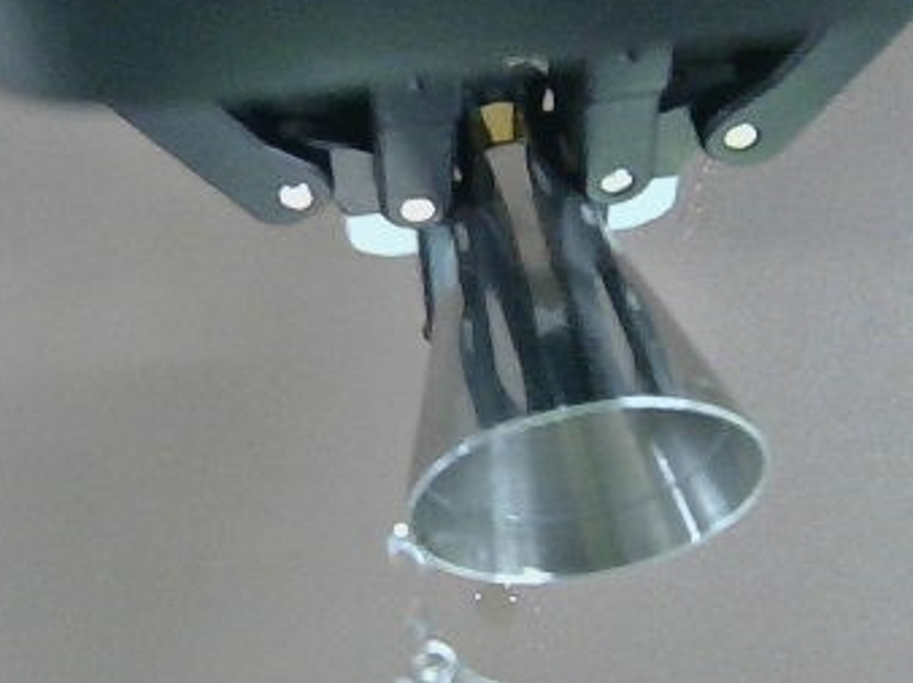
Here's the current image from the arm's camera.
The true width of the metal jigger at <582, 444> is 3.9 cm.
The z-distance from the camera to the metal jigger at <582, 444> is 18.2 cm.
